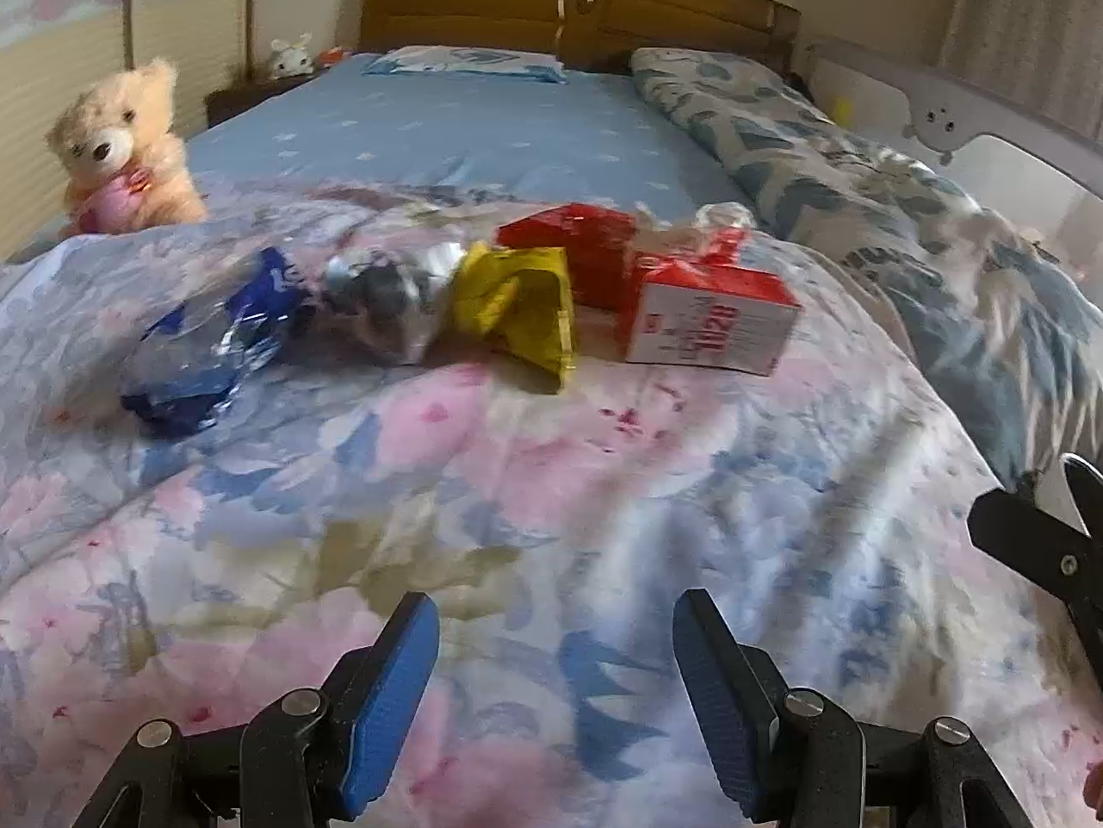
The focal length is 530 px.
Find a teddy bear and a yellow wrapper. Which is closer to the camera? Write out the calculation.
Teddy bear: at (143, 193), depth: about 33.1 cm
Yellow wrapper: at (511, 298), depth: about 21.8 cm
Compare the depths: 21.8 < 33.1
Closer: yellow wrapper
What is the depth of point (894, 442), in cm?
24.1
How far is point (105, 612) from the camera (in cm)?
13.0
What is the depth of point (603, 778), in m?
0.127
